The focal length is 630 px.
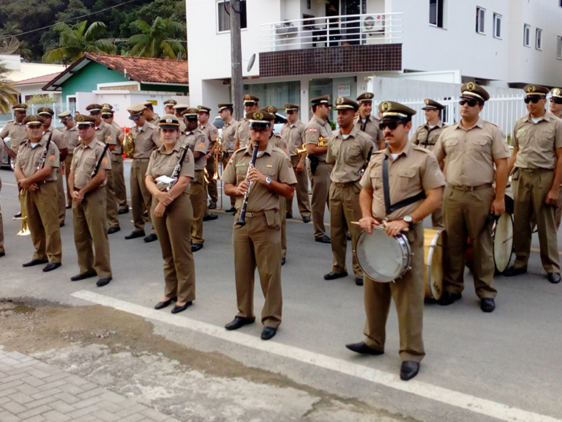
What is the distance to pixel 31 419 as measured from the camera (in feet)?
14.0

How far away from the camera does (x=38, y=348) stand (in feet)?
18.6

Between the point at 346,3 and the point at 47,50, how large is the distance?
40219mm

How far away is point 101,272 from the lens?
7.72 meters

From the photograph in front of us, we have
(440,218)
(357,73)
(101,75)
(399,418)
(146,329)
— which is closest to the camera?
(399,418)

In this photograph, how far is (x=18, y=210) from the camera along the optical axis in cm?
1372

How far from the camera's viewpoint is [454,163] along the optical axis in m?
6.41

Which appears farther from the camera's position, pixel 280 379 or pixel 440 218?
pixel 440 218

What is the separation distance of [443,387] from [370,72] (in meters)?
21.6

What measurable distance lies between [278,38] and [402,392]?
2391cm

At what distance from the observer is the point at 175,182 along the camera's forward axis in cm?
651

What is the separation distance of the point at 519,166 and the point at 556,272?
1.29 m

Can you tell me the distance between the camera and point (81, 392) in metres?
4.68

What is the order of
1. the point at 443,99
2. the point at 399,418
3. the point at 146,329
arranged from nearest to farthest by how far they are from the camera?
the point at 399,418
the point at 146,329
the point at 443,99

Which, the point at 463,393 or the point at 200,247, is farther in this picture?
the point at 200,247

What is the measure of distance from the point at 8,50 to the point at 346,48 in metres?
41.0

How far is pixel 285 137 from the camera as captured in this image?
11572 millimetres

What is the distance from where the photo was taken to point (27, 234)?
1101cm

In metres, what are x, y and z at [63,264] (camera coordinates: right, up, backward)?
(-3.04, -0.75, -8.79)

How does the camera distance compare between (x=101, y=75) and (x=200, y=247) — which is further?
(x=101, y=75)

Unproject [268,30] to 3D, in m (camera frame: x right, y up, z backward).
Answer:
(-0.55, 7.70, -26.96)

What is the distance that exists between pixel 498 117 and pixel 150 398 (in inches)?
545

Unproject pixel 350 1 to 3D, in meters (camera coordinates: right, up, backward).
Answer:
(2.90, 8.80, -26.57)
